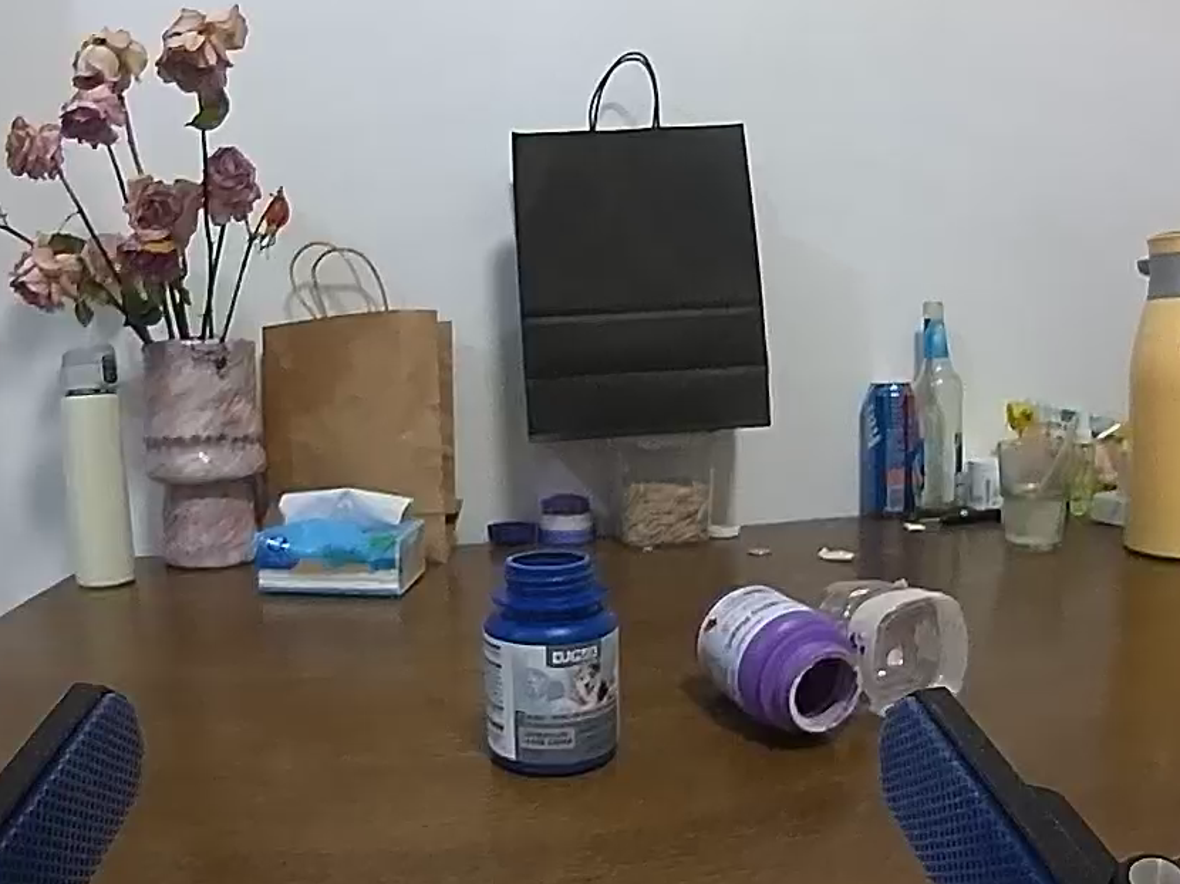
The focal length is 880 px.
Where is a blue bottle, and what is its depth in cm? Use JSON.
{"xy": [550, 667], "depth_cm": 37.8}
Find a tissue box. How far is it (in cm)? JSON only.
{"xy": [340, 545], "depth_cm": 73.9}
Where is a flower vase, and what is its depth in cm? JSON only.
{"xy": [205, 456], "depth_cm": 85.0}
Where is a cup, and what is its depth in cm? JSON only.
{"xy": [903, 650], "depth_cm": 40.9}
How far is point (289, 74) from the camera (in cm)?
94.2
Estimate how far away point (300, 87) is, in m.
0.944
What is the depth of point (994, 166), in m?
1.029
